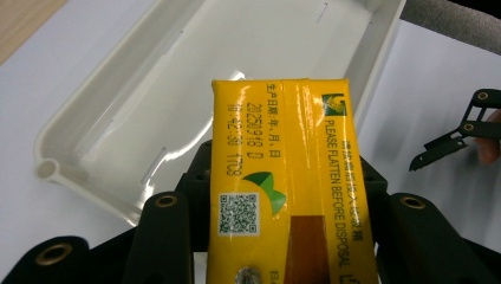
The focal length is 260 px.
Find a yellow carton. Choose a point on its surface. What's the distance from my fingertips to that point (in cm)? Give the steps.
Where the fingertips would meet: at (272, 159), depth ≈ 11.4 cm
Yellow carton: at (284, 172), depth ≈ 7.2 cm
Forward = object depth - fingertip depth = 7.2 - 11.4 = -4.2 cm
Right of the fingertips ≈ 0.0 cm
Down from the fingertips ≈ 0.1 cm
Distance = √(forward² + right² + down²) = √((-4.2)² + 0.0² + 0.1²) = 4.2 cm
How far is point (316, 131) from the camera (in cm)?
7.6
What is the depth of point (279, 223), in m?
0.069
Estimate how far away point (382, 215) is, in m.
0.075
